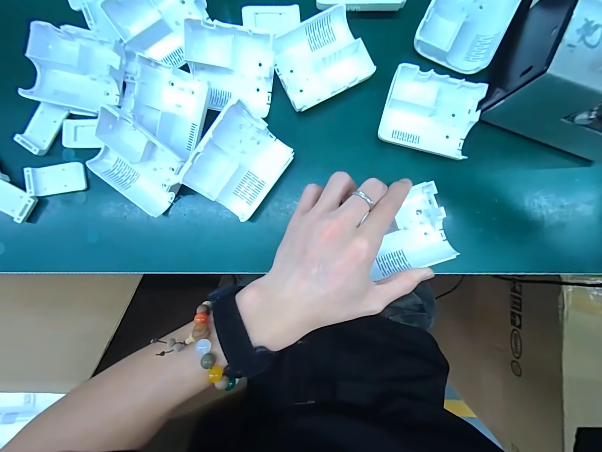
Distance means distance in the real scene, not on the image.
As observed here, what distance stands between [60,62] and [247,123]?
0.648 feet

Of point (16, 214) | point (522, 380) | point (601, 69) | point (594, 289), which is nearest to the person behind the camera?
point (601, 69)

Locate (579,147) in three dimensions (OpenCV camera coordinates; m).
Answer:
(0.250, -0.071, 0.231)

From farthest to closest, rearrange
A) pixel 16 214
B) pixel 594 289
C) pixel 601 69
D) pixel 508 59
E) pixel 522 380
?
pixel 522 380 > pixel 594 289 > pixel 16 214 > pixel 508 59 > pixel 601 69

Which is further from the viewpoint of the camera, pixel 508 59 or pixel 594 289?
pixel 594 289

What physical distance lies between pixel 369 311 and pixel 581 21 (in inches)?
9.28

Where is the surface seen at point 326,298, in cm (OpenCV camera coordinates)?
(1.8, 5.2, 18.7)

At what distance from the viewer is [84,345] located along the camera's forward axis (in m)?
0.361

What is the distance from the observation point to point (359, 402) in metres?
0.297

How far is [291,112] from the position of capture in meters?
0.244

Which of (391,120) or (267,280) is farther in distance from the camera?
(391,120)

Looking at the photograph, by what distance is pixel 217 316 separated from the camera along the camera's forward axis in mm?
197

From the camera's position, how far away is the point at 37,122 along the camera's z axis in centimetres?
26.4

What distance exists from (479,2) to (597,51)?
12.5 cm

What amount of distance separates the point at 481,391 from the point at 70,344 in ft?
2.965

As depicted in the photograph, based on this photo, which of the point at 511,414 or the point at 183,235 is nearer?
the point at 183,235

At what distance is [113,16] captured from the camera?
0.754 ft

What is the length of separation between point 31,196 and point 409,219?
1.216 ft

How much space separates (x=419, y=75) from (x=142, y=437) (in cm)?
36.1

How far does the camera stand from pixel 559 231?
24.8cm

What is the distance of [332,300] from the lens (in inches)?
7.42

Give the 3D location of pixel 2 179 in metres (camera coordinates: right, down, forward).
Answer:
(-0.303, -0.047, 0.261)

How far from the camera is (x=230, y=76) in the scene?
0.245m
